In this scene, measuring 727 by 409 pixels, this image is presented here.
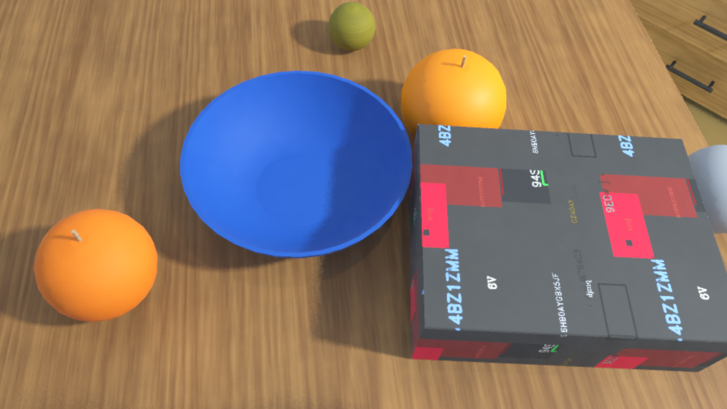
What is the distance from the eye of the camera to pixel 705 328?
0.350m

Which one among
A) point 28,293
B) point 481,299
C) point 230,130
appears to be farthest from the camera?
point 230,130

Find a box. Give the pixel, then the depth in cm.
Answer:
(561,251), 37.3 cm

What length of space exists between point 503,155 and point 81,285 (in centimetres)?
28.7

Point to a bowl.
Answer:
(296, 164)

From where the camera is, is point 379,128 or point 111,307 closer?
point 111,307

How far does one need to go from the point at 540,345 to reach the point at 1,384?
34.0 centimetres

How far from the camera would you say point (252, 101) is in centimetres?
46.2

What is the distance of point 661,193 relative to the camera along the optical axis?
40.2 cm

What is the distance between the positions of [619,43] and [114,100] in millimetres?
473

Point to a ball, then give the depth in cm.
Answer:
(351, 26), 51.0 cm

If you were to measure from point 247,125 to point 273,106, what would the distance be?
2.6cm

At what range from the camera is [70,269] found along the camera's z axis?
13.57 inches

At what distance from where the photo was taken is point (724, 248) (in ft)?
1.478

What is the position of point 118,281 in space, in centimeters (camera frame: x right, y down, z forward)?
(-14.9, 4.7, 35.4)

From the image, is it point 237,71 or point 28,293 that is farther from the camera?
point 237,71

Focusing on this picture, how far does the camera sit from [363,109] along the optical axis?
1.515 feet

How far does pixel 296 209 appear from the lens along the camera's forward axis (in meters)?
0.444

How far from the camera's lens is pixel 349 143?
0.472m

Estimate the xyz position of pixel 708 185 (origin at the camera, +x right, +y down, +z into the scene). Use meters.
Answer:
(0.246, -0.014, 0.415)
